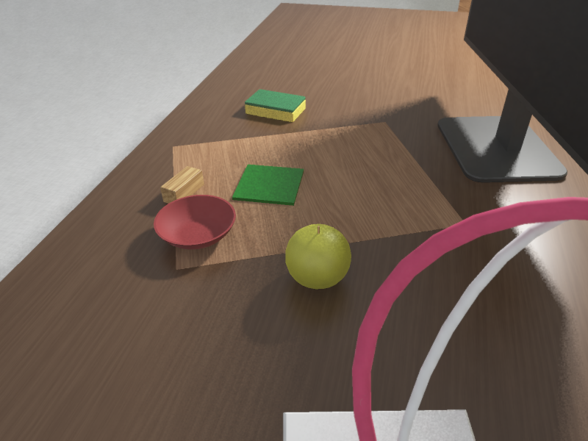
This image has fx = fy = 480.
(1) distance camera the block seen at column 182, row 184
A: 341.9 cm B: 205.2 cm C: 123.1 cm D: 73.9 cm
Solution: D
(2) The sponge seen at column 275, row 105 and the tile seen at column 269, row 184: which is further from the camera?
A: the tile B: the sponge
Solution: B
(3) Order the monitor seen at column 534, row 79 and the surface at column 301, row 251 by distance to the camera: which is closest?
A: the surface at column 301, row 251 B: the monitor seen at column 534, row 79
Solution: A
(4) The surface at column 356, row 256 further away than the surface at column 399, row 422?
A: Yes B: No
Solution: A
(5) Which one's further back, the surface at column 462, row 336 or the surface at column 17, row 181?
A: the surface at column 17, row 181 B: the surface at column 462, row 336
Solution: A
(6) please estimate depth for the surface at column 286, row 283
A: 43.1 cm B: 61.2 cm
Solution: B
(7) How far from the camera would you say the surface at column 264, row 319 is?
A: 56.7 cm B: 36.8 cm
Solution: A
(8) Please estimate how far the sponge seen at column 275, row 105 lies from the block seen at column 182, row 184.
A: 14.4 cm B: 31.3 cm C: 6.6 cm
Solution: B
